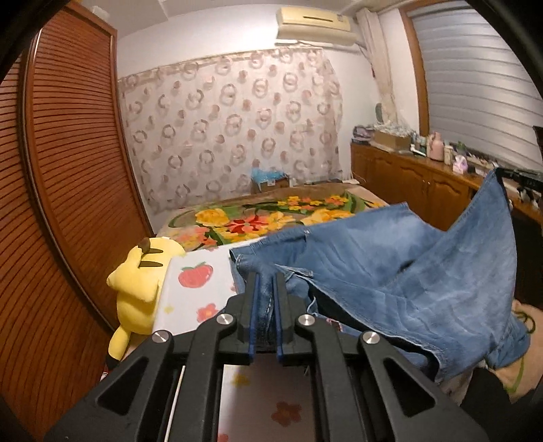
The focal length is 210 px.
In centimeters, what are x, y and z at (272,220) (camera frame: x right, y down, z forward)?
(3.6, -4.2, 116.2)

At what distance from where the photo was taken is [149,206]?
81.12 inches

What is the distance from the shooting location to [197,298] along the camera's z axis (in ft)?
1.174

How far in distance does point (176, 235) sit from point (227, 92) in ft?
4.861

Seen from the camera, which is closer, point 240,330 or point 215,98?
point 240,330

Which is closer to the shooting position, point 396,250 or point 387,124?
point 396,250

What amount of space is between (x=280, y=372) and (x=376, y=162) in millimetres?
2071

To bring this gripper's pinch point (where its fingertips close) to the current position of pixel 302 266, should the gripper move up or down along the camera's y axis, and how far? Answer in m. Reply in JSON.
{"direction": "down", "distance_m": 0.035}

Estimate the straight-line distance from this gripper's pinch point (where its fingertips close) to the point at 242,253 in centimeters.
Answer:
31.2

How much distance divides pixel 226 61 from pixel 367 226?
2.030 meters

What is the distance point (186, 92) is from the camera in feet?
5.294

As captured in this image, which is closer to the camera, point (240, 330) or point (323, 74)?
point (240, 330)

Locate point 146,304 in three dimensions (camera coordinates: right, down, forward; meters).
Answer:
(-0.328, 0.209, 0.484)

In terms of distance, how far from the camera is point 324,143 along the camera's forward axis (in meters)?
2.065

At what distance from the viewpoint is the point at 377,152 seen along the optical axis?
5.730 ft

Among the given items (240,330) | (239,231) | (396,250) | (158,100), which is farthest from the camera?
(158,100)

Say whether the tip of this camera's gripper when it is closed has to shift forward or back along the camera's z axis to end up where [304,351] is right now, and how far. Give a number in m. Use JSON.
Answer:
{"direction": "back", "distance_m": 0.064}

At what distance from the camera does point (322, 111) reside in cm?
190.9

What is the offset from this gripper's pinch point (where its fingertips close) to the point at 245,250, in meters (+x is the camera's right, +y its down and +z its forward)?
(-0.043, 0.012, 0.309)

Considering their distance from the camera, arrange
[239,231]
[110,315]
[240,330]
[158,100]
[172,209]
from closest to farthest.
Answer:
[240,330] < [110,315] < [239,231] < [158,100] < [172,209]

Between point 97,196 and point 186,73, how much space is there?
62.30 inches

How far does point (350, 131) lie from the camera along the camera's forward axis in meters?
2.061

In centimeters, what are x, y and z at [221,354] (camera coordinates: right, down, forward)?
(-1.6, 4.6, 6.6)

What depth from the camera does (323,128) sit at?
1990 millimetres

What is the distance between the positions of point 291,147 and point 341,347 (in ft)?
7.164

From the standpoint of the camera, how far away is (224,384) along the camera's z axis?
21.4cm

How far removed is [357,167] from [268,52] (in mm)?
1563
